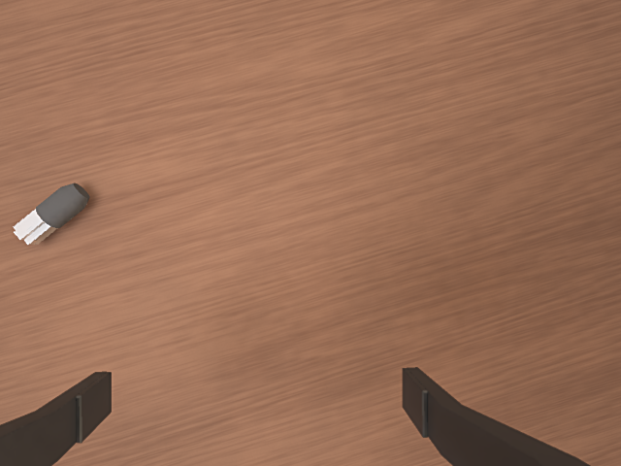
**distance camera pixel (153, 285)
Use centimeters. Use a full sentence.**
The distance between the lens and pixel (153, 285) is 17 cm.

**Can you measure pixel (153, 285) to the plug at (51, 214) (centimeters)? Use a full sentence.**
Taking depth into account, pixel (153, 285) and the plug at (51, 214) are 6 cm apart.

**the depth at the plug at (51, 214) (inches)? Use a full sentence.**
The distance from the camera to the plug at (51, 214) is 6 in.

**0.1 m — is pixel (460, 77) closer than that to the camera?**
no

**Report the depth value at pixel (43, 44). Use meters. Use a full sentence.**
The distance between the lens and pixel (43, 44) is 0.16 m.

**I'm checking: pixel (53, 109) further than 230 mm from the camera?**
no

